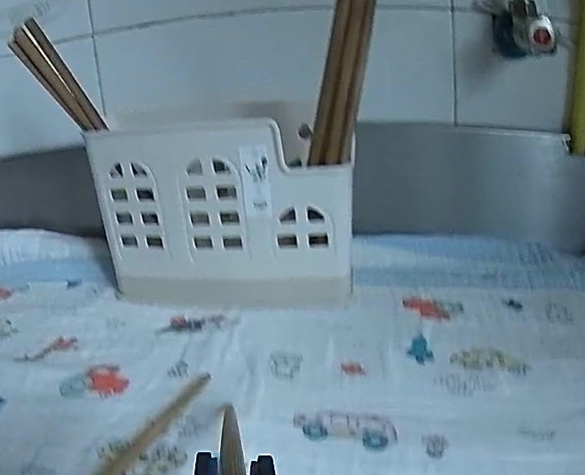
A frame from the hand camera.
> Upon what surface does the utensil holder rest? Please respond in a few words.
A white cloth printed with colourful vehicles
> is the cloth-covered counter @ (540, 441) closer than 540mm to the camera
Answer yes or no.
Yes.
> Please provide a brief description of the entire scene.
A white utensil holder with arched, window-like openings stands on a patterned cloth in front of a tiled wall, with thin wooden sticks resembling chopsticks standing in it. Another wooden stick lies on the cloth in the foreground, and the pointed tip of a further one is visible between dark gripper tips at the bottom edge. A yellow vertical object is partly visible at the right edge.
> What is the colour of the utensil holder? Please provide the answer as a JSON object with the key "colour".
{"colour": "white"}
